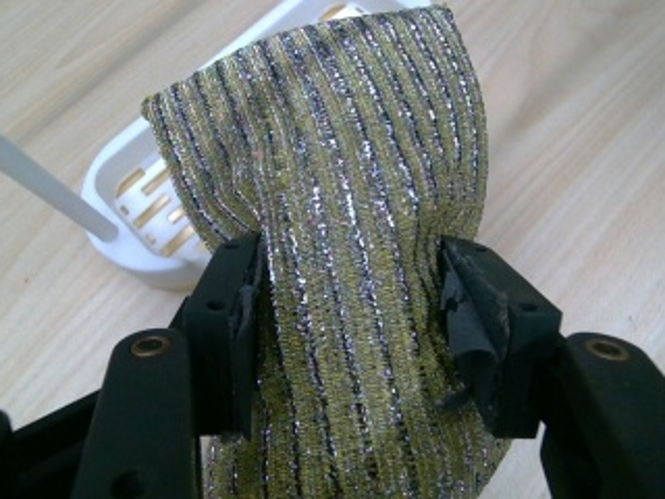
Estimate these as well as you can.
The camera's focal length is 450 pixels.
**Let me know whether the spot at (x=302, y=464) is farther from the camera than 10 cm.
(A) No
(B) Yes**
(A) No

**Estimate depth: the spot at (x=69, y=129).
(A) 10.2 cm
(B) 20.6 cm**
(B) 20.6 cm

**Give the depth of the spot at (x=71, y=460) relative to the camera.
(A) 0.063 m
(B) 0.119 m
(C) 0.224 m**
(A) 0.063 m

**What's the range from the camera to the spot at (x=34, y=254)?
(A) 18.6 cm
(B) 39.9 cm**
(A) 18.6 cm

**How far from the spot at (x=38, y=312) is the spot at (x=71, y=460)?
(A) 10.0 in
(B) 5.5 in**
(B) 5.5 in

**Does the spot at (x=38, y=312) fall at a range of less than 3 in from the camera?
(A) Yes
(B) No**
(B) No

